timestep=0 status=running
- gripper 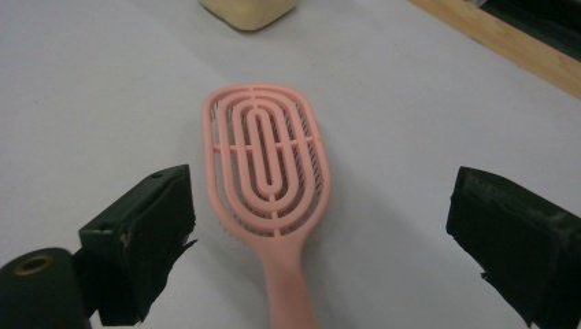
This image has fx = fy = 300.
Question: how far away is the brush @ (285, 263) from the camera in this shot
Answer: Looks like 15.9 centimetres.

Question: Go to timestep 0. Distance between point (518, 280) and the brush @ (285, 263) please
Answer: Roughly 11.0 centimetres.

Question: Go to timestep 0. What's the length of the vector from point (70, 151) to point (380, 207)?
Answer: Roughly 21.9 centimetres.

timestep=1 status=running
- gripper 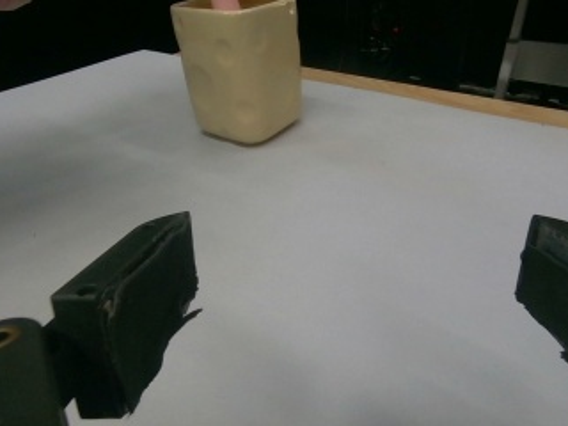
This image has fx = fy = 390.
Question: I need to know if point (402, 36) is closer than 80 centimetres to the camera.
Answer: Nope.

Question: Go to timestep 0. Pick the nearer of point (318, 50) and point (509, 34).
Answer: Point (318, 50) is closest.

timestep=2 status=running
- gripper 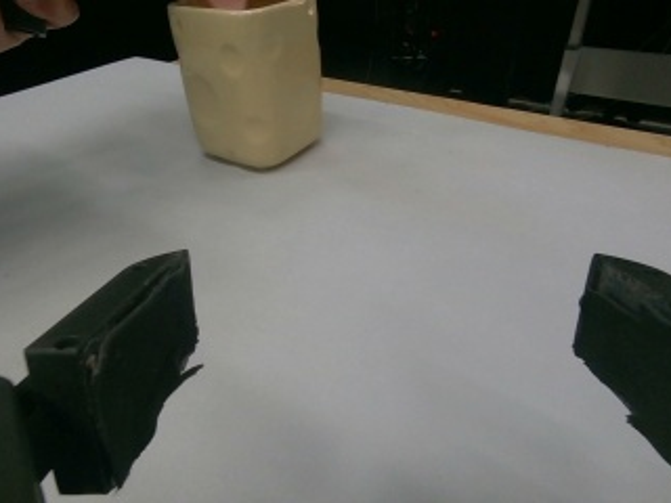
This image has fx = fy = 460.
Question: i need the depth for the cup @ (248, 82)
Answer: I'd estimate 29.8 centimetres.

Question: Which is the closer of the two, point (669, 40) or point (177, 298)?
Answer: I'd say point (177, 298).

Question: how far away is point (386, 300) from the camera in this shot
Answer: The depth is 23.0 centimetres.

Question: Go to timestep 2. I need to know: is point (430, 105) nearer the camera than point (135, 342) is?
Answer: Nope.

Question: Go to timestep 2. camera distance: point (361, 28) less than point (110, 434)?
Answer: Nope.

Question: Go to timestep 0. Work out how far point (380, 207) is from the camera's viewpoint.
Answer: 20.8 centimetres from the camera.

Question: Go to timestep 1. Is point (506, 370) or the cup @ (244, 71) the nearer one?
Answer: Should be point (506, 370).

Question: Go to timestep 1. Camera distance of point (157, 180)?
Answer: Close to 31.5 centimetres.

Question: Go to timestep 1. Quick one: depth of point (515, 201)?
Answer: Roughly 25.3 centimetres from the viewpoint.

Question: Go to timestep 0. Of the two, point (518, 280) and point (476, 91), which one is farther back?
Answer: Point (476, 91) is further.

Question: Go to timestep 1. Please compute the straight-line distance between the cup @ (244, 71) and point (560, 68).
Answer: Straight line: 155.6 centimetres.

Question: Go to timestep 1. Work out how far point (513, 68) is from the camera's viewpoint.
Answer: 144.2 centimetres.

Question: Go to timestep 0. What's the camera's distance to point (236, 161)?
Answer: Approximately 18.3 centimetres.

